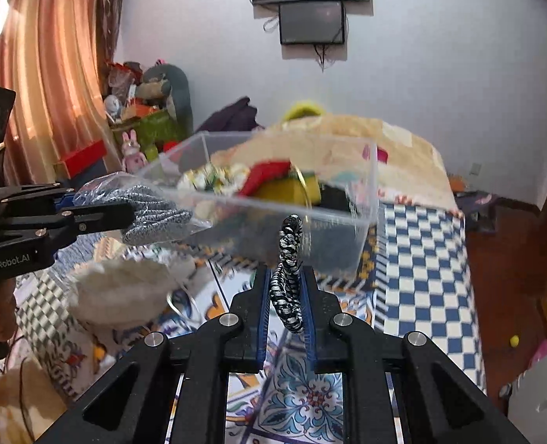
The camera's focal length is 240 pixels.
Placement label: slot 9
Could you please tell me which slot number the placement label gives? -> The placement label gives slot 9.
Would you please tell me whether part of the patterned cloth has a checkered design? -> Yes, part of the patterned cloth has a checkered design.
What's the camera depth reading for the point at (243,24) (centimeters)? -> ~121.4cm
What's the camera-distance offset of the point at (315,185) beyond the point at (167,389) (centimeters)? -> ~16.8cm
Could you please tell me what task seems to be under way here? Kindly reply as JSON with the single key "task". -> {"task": "sorting soft items and fabrics using a clear container"}
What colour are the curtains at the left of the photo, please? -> Orange-brown
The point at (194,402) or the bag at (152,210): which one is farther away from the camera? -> The bag at (152,210)
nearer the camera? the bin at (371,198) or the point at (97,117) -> The bin at (371,198)
